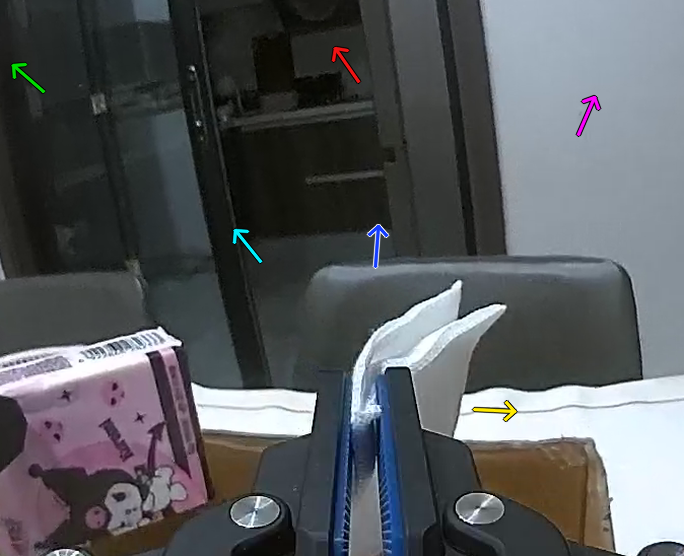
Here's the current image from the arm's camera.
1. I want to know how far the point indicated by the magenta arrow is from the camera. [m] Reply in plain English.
1.20 m from the camera.
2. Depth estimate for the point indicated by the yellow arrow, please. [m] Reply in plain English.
I'd say 0.56 m.
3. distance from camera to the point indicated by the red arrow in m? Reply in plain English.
About 3.43 m from the camera.
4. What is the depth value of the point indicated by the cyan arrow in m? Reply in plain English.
1.69 m or so.
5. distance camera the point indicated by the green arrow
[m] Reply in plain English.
I'd say 1.70 m.
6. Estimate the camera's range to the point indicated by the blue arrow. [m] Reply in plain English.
Approximately 3.42 m.
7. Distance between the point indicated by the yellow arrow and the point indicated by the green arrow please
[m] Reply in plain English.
Around 1.83 m.
